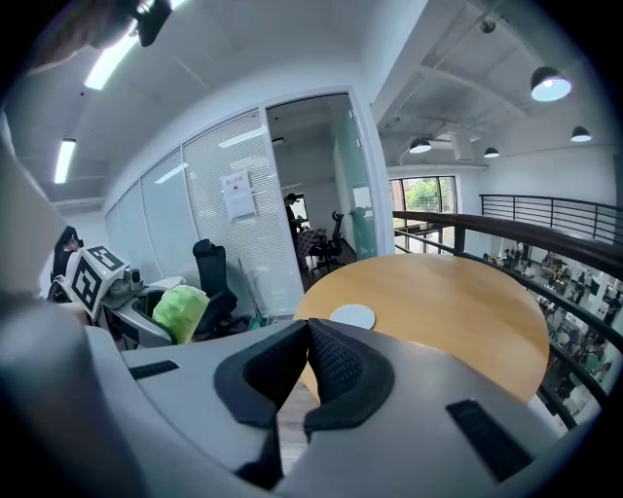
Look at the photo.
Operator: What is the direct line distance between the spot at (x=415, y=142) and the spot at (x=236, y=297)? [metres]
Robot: 4.45
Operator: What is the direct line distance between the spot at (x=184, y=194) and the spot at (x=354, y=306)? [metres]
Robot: 2.10
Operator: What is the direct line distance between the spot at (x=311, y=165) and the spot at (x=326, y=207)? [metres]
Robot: 1.32
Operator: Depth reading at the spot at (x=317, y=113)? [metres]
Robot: 2.77
